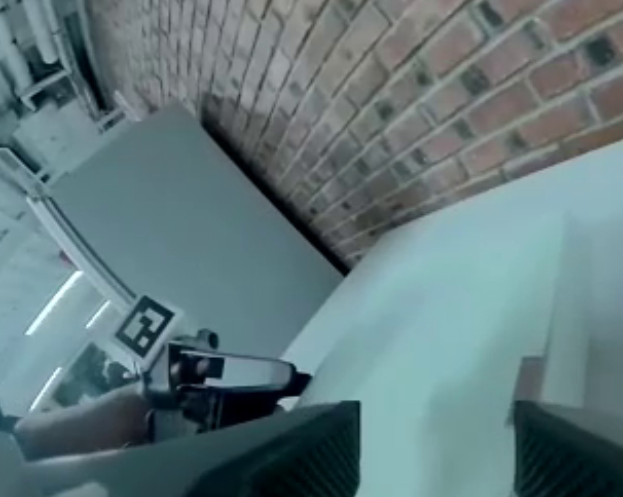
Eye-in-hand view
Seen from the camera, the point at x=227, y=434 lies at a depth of 0.077 meters.
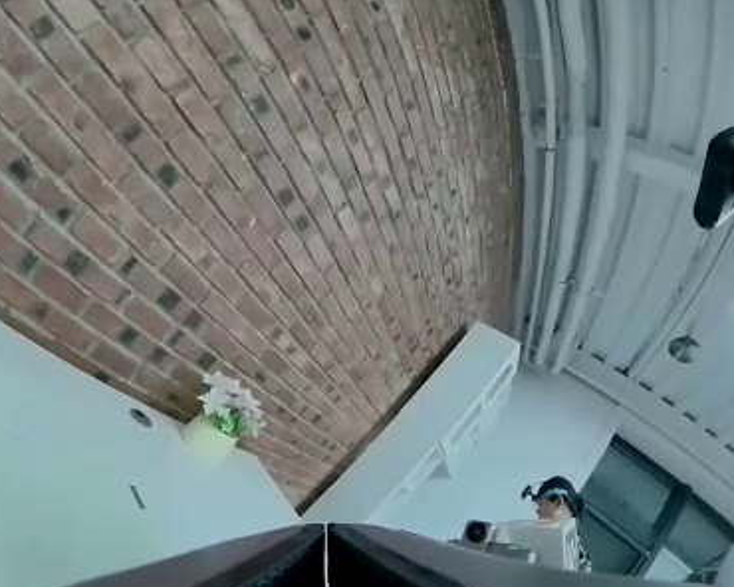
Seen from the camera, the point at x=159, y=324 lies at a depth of 0.572 meters.
